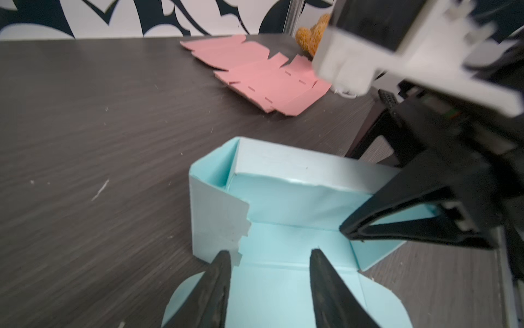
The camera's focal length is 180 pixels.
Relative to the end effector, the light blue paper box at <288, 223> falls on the right.
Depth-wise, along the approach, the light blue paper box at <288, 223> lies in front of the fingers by 79 mm.
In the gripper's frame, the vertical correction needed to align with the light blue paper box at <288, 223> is 56 mm down.
